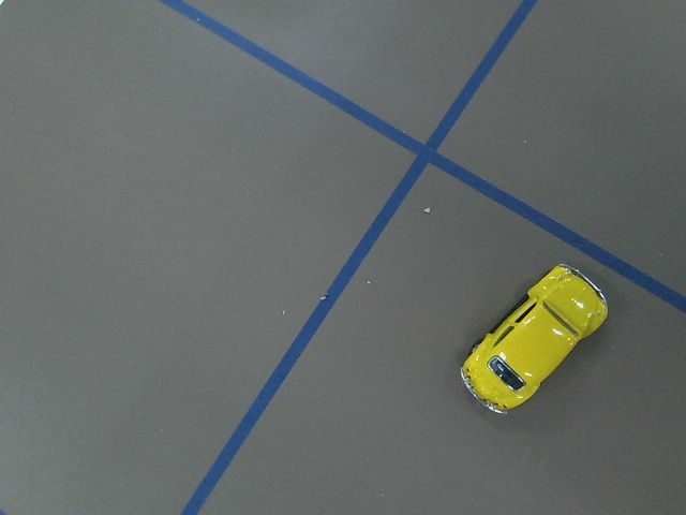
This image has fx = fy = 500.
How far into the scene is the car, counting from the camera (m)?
0.316 meters

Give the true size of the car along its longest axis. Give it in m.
0.108 meters

